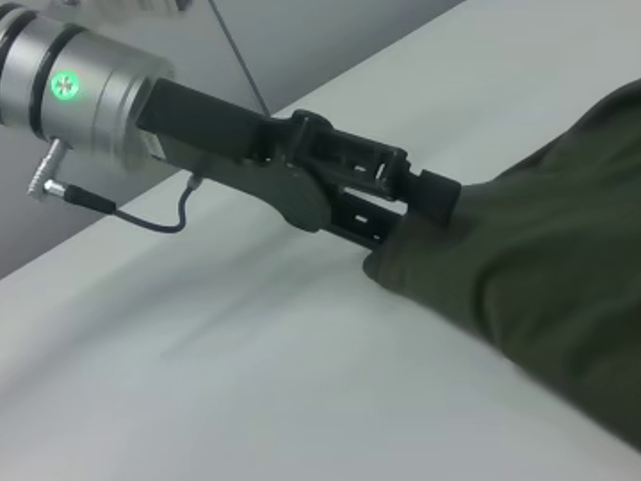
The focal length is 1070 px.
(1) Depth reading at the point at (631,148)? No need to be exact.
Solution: around 521 mm
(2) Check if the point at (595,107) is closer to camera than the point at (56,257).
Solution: yes
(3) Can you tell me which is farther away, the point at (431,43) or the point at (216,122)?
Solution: the point at (431,43)
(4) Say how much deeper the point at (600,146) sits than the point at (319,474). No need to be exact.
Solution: around 109 mm
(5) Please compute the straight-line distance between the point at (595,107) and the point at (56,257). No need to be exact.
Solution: around 422 mm
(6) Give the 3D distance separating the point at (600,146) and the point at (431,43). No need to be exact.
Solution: around 328 mm
